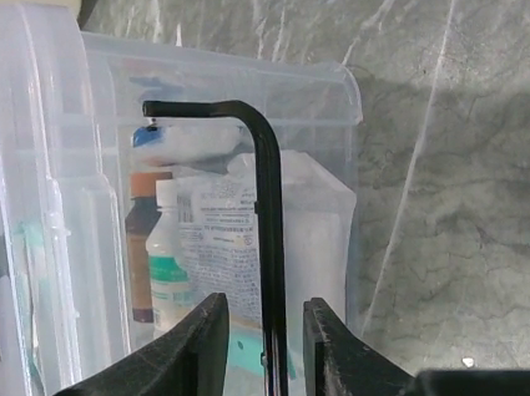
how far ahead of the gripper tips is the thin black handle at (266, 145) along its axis About 3.0 centimeters along the axis.
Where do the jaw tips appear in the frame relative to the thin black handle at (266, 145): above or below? In the frame, the jaw tips are below the thin black handle at (266, 145).
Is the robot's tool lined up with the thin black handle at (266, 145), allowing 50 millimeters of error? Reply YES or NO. YES
